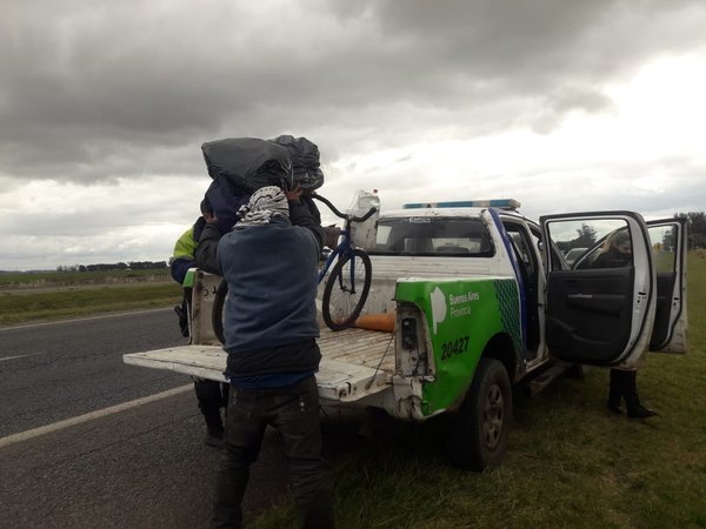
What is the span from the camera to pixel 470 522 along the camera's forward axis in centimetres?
320

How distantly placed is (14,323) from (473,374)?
1377 cm

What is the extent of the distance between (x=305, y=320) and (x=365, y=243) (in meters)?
2.22

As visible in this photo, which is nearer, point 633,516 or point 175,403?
point 633,516

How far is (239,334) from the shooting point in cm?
280

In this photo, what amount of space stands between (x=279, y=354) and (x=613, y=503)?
7.83ft

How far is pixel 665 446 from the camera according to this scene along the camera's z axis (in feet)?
14.9

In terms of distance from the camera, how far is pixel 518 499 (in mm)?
3488

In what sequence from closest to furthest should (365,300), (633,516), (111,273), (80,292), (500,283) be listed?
(633,516) < (500,283) < (365,300) < (80,292) < (111,273)

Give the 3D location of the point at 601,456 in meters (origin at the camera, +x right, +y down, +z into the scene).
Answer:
(1.89, 1.46, 4.27)

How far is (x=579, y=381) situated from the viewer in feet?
22.3

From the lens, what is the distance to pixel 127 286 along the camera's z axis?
41.0 metres

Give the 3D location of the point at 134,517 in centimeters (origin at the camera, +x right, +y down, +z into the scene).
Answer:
(-134, 155, 344)

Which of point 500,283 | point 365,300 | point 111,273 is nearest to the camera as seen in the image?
point 500,283

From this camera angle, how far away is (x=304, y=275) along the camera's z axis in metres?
2.88

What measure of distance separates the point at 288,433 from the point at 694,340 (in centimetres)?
958

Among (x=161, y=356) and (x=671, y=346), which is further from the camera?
(x=671, y=346)

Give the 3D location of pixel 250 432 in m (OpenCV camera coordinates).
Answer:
(-0.51, 0.84, 2.81)

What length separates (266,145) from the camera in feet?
11.2

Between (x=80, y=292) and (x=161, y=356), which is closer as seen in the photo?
(x=161, y=356)

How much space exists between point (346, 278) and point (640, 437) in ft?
9.42

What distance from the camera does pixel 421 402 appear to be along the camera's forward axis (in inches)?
126

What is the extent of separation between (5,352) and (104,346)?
63.3 inches
